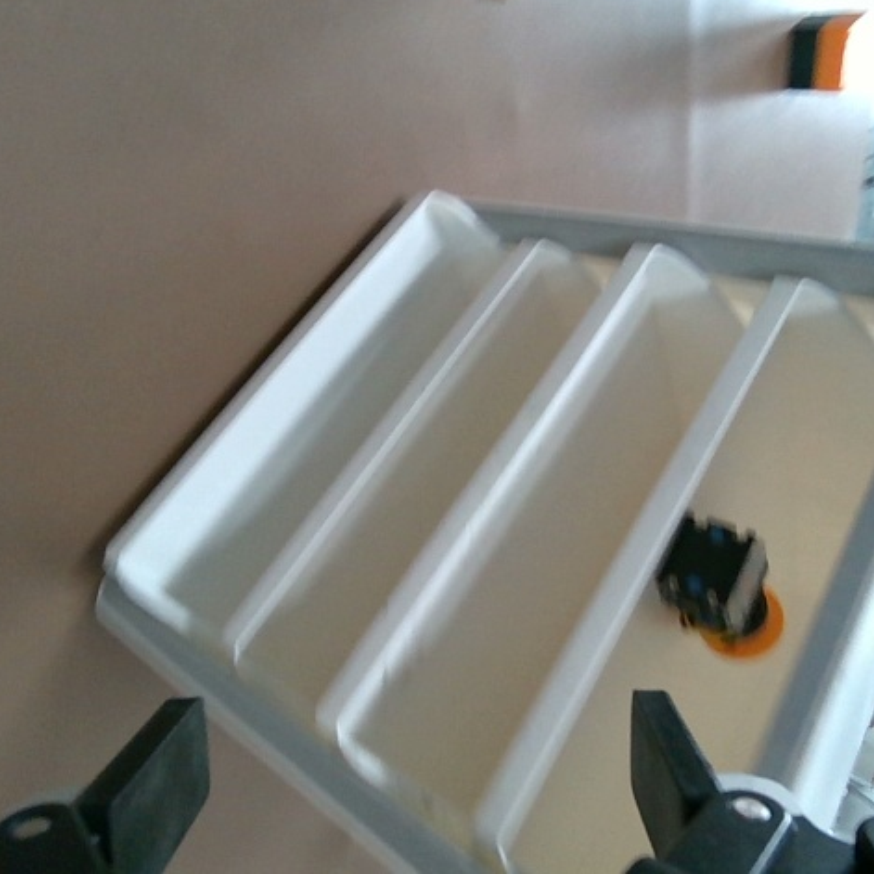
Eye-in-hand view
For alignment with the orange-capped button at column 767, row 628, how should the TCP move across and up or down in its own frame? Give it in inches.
right 5.5 in, down 1.3 in

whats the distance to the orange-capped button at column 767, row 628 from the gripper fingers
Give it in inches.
8.1 in

